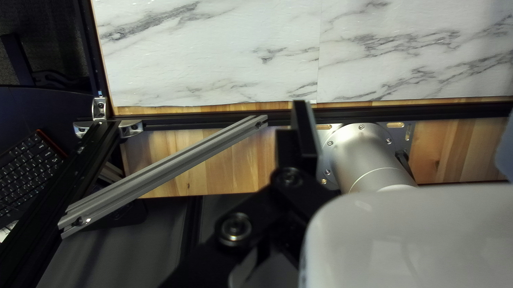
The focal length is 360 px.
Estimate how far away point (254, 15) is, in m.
0.487
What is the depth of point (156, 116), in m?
0.538
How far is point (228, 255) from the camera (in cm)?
8.8
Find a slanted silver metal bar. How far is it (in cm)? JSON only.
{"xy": [121, 192], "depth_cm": 38.2}
